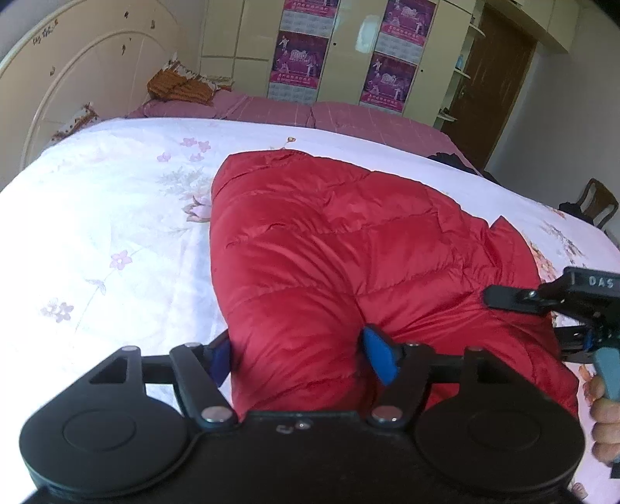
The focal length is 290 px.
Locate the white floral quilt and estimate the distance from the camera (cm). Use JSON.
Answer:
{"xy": [116, 233], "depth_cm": 22.0}

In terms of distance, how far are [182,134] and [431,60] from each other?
2.296 m

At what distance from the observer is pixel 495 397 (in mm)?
59

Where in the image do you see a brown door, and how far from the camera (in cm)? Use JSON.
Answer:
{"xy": [500, 78], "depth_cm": 201.8}

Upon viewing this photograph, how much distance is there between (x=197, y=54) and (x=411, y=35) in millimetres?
1598

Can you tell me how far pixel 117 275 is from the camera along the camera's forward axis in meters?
0.192

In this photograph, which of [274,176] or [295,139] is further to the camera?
[295,139]

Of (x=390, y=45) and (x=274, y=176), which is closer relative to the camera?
(x=274, y=176)

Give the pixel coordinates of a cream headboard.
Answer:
(78, 78)

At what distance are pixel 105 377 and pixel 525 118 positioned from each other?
367.7 centimetres

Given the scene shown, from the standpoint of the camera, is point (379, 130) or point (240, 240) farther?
point (379, 130)

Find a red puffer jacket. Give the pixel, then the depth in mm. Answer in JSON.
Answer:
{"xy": [329, 252], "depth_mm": 172}

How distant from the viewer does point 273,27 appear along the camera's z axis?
152.9cm

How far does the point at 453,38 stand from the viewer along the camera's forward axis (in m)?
1.524

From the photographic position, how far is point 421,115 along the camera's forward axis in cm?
206.2

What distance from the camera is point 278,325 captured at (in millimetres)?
130

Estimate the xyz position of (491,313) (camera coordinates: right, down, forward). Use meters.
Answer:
(0.131, 0.034, 0.170)

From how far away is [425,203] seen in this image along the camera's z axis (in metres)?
0.220

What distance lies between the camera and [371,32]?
5.135 ft

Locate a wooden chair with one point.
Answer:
[597, 202]

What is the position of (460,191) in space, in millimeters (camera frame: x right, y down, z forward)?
(277, -132, 448)

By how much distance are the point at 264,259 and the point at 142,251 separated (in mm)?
126
